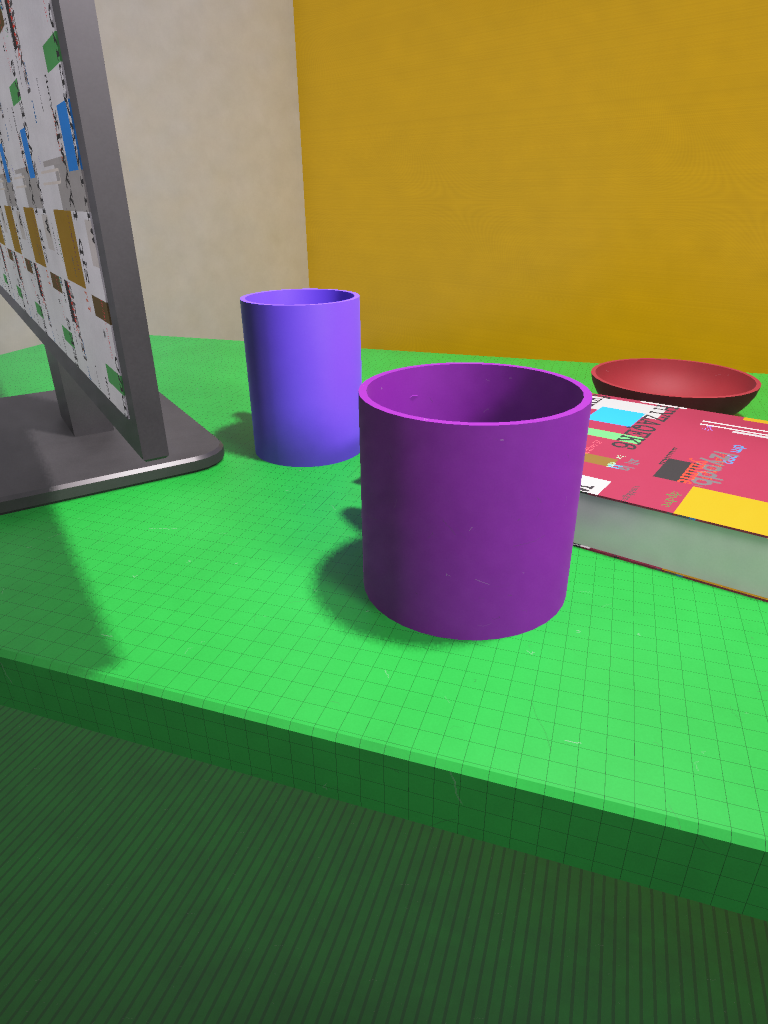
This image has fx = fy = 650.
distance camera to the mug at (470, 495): 221 mm.
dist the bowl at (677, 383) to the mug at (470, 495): 370 mm.
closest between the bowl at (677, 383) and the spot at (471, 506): The spot at (471, 506).
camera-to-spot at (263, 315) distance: 371 mm.
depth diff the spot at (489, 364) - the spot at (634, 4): -2411 mm.
